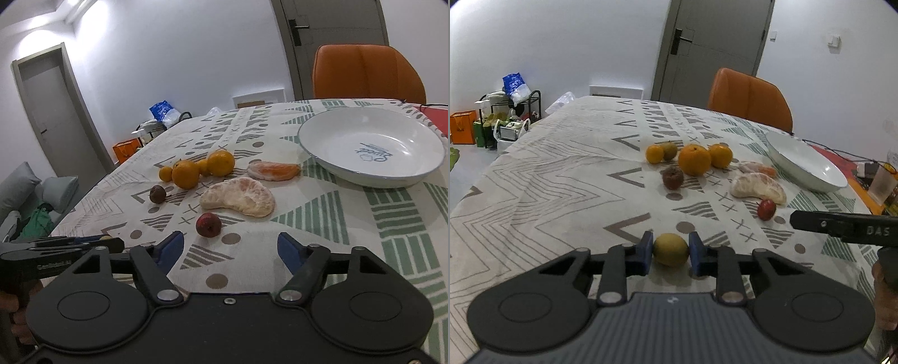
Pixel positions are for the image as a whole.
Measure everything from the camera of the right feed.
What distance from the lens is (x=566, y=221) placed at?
0.537 feet

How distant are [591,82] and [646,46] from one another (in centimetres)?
53.9

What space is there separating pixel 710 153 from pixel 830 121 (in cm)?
108.1

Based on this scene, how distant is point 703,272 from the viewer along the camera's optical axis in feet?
0.324

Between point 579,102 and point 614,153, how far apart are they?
0.295 meters

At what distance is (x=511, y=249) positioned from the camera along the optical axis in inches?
4.85

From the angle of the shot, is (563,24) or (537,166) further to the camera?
(563,24)

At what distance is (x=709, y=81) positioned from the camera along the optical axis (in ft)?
5.296

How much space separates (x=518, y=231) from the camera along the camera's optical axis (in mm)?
139

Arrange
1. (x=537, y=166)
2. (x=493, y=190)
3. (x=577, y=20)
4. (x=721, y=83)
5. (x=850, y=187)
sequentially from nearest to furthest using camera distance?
(x=493, y=190)
(x=537, y=166)
(x=850, y=187)
(x=721, y=83)
(x=577, y=20)

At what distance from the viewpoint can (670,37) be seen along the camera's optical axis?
135.1cm

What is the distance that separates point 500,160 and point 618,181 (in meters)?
0.173

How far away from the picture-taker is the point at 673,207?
0.212 meters

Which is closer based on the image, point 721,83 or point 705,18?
point 721,83

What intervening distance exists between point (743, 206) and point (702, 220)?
65mm

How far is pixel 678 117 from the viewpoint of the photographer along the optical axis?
0.459m

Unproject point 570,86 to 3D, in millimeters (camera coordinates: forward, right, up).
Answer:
(1459, -853, 851)

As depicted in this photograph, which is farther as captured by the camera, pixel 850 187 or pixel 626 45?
pixel 626 45

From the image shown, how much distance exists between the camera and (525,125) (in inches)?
48.67

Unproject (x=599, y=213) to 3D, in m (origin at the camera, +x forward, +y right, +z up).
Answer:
(0.181, -0.067, -0.024)

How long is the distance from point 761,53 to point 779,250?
6.357 feet

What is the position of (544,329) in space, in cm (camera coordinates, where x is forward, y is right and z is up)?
(3.9, -3.5, -3.9)

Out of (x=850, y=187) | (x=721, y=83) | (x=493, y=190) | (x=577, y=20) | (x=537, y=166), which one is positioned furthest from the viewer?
(x=577, y=20)
